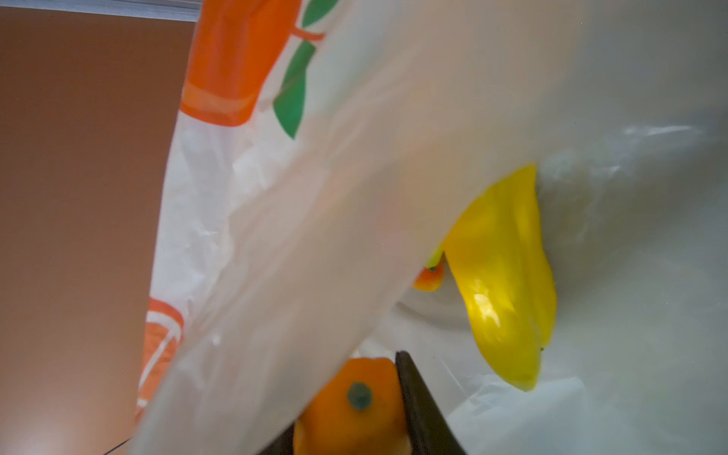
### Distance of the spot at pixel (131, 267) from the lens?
about 41.0 centimetres

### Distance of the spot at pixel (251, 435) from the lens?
about 6.2 centimetres

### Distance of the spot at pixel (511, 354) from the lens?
about 11.8 centimetres

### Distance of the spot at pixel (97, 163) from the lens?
about 39.1 centimetres

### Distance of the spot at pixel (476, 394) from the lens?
about 22.5 centimetres

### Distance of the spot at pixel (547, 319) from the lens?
about 13.8 centimetres

